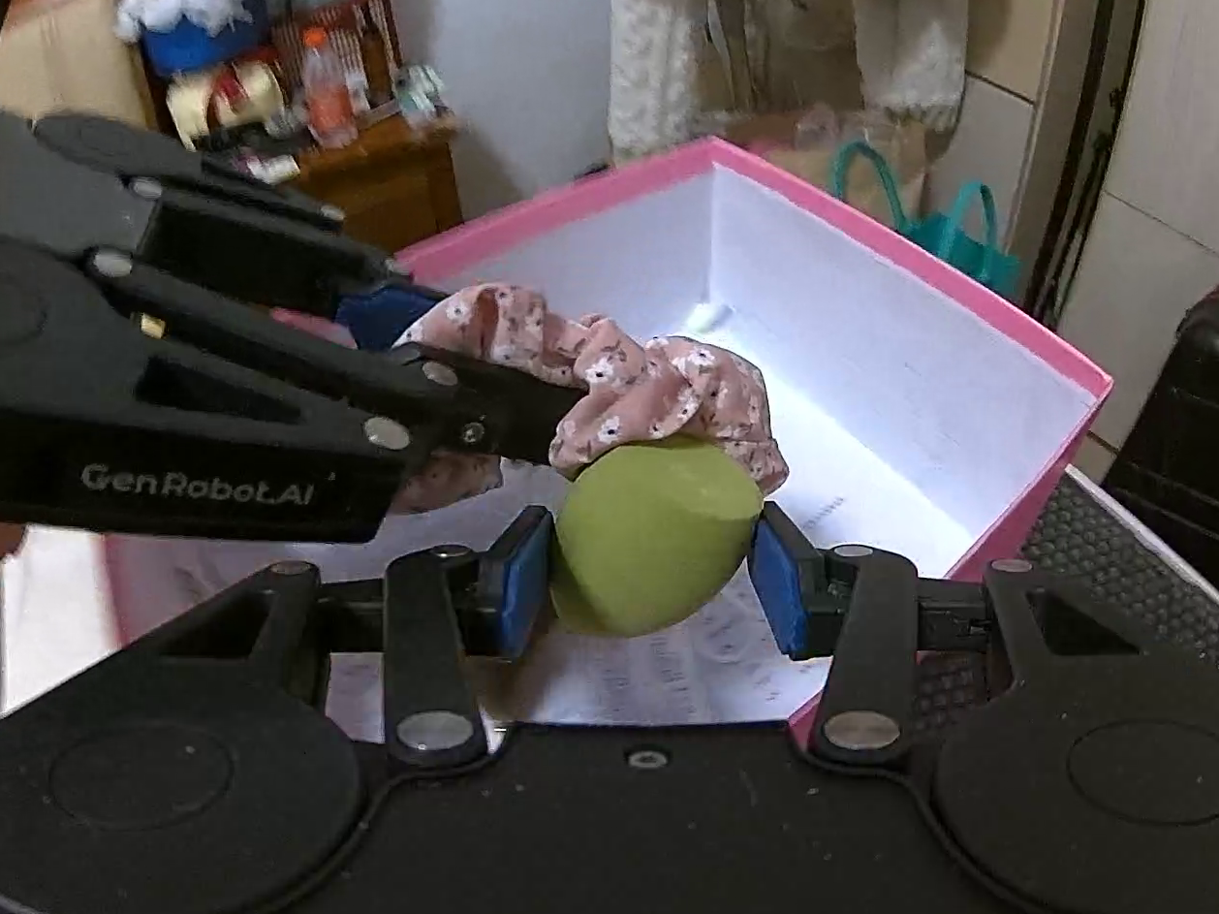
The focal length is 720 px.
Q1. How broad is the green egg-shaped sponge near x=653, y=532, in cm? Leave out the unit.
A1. 3.6

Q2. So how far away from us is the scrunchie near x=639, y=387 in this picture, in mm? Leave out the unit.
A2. 147

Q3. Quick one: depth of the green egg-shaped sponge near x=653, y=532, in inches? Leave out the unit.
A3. 5.0

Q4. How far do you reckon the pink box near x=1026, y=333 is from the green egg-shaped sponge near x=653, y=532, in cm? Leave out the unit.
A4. 16.5

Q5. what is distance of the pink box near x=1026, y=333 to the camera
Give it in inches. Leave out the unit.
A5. 8.8

